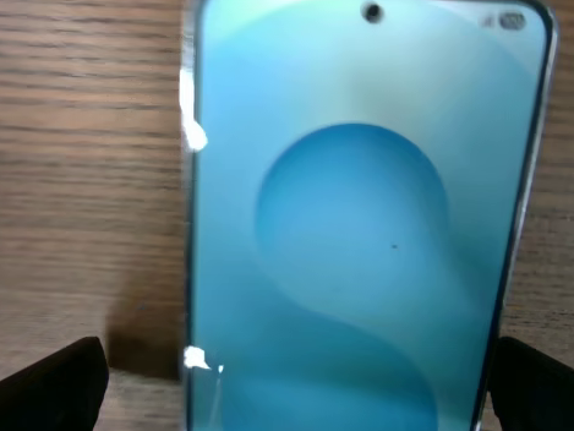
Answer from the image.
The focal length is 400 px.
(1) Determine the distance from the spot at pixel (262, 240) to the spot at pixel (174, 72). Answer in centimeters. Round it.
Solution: Roughly 4 centimeters in a straight line.
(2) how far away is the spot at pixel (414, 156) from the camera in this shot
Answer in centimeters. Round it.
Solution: Approximately 8 centimeters.
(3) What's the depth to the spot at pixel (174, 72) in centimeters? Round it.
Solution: It's 9 centimeters away.
